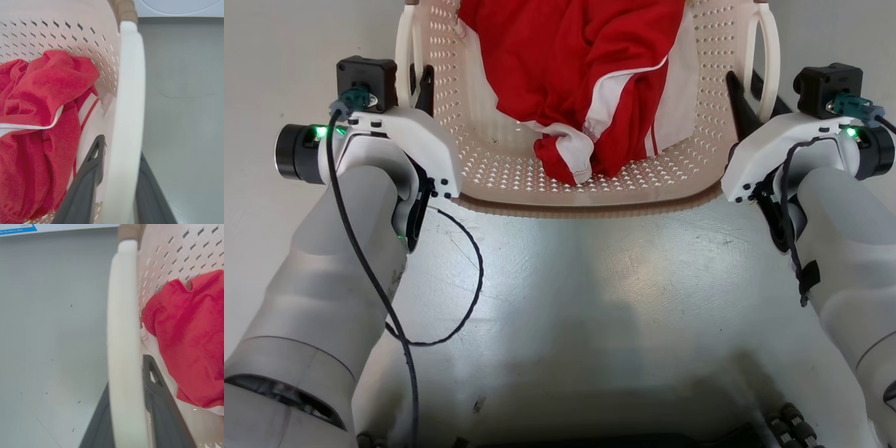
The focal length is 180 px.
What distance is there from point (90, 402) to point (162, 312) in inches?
5.09

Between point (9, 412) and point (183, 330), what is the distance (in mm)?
210

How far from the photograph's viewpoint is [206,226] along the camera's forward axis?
14.0 cm

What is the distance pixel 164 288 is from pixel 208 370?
0.10 meters

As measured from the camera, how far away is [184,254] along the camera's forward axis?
0.519 ft

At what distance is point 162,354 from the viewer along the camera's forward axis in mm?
191

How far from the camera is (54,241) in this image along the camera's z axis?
0.23 meters

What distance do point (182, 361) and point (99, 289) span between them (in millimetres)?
129

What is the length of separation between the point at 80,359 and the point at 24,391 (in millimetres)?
70

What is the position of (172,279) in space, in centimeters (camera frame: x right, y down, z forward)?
(6.1, -5.9, 18.0)

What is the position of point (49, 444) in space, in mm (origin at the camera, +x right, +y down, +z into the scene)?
(-70, 121, 202)

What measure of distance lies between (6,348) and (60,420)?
3.98 inches

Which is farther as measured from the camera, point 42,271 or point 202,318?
point 42,271

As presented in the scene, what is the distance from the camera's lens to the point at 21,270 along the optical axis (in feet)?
0.76

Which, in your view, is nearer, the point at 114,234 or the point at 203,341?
the point at 203,341

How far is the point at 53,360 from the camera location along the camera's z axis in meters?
0.21

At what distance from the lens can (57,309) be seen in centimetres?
22.2

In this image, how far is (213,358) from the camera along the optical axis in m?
0.18

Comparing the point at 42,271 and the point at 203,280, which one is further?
the point at 42,271

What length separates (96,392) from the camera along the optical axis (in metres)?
0.21

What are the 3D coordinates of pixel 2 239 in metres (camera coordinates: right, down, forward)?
(-0.131, -0.115, 0.236)
